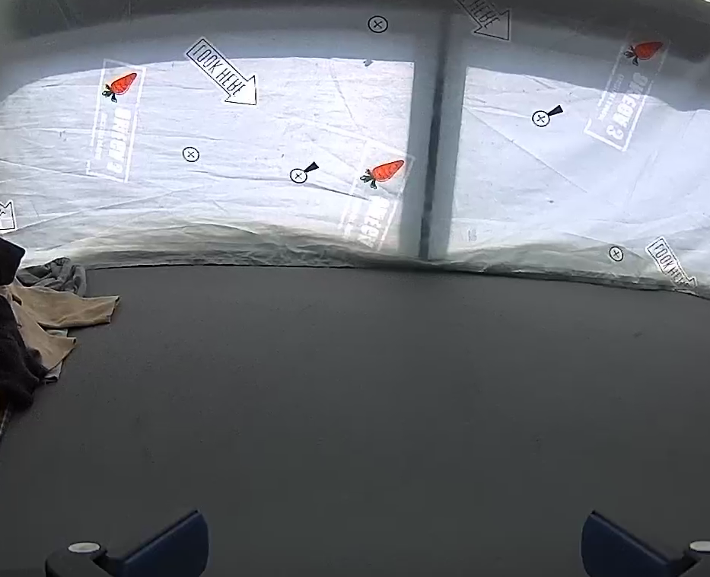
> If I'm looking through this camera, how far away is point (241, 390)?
about 63.1 centimetres
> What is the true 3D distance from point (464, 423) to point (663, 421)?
about 24.9 centimetres
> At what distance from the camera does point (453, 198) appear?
about 92.9 centimetres
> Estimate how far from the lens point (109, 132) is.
about 90.0 centimetres
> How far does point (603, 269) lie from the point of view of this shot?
about 97.4 centimetres
